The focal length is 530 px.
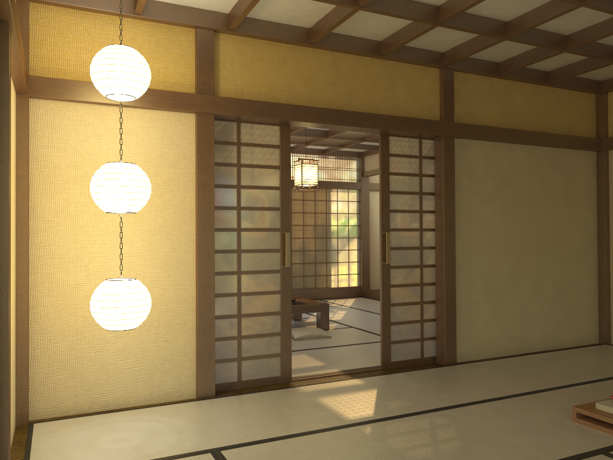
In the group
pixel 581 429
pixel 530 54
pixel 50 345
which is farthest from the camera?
pixel 530 54

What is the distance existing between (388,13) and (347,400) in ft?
9.57

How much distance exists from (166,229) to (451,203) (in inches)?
108

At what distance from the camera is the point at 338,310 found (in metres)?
8.96

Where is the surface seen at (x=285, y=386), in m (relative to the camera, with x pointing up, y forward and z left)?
(-1.31, 4.46, 0.17)

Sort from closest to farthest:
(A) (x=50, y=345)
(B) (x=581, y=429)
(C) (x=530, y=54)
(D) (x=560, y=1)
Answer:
(B) (x=581, y=429) → (A) (x=50, y=345) → (D) (x=560, y=1) → (C) (x=530, y=54)

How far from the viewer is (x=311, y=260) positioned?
10.5m

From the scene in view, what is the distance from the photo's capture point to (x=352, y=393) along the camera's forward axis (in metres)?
4.23

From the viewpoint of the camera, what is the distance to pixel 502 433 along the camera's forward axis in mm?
3349

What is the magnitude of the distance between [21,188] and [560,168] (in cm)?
533

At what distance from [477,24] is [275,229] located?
236cm

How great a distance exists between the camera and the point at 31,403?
3.66m

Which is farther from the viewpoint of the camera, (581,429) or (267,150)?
(267,150)

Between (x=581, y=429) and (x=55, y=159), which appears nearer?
(x=581, y=429)

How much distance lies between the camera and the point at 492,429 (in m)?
3.41

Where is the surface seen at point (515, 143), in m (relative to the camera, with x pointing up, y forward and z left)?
(0.91, 5.61, -2.21)

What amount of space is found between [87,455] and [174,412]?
2.62 feet

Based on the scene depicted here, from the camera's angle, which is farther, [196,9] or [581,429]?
[196,9]

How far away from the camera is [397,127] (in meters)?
4.92

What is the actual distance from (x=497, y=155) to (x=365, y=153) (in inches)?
212

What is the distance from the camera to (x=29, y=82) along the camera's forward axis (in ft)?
11.9

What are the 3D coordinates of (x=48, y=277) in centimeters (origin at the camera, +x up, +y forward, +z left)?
(-33, 372, 181)

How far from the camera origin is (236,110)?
4252 millimetres
